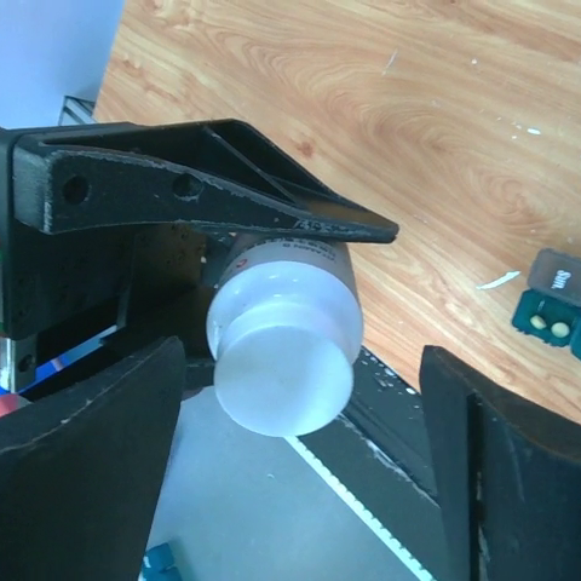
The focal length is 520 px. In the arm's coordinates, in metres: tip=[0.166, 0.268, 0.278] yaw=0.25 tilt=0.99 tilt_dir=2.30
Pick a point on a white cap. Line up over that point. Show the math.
White cap: at (282, 375)
Going straight down, the gripper lands at: (299, 350)
Gap right in the image ≈ 0.000 m
Gap up in the image ≈ -0.006 m
Image right, in the arm's axes = (cos(yaw), sin(yaw)) = (cos(0.25), sin(0.25)) = (0.969, 0.247)
Image up, in the arm's axes = (-sin(yaw), cos(yaw)) = (-0.247, 0.969)
Move = gap right * image right + gap up * image up = 0.000 * (0.969, 0.247) + (-0.006) * (-0.247, 0.969) = (0.001, -0.006) m
New position = tip + move = (0.166, 0.268) + (0.001, -0.006) = (0.167, 0.262) m
Length of the move = sqrt(0.001^2 + (-0.006)^2) = 0.006 m
Lined up before the move (within 0.02 m)? 0.006 < 0.02, so yes
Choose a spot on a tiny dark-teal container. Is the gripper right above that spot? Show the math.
Tiny dark-teal container: at (563, 318)
Going straight down, the gripper lands at: (299, 350)
Gap right in the image ≈ 0.021 m
Gap up in the image ≈ -0.012 m (as if seen from straight overhead; perspective puts the point's pixel above the landing spot)
Image right, in the arm's axes = (cos(yaw), sin(yaw)) = (cos(0.25), sin(0.25)) = (0.969, 0.247)
Image up, in the arm's axes = (-sin(yaw), cos(yaw)) = (-0.247, 0.969)
Move = gap right * image right + gap up * image up = 0.021 * (0.969, 0.247) + (-0.012) * (-0.247, 0.969) = (0.023, -0.006) m
New position = tip + move = (0.166, 0.268) + (0.023, -0.006) = (0.189, 0.262) m
Length of the move = sqrt(0.023^2 + (-0.006)^2) = 0.024 m
Lined up (within 0.02 m)? 0.024 >= 0.02, so no
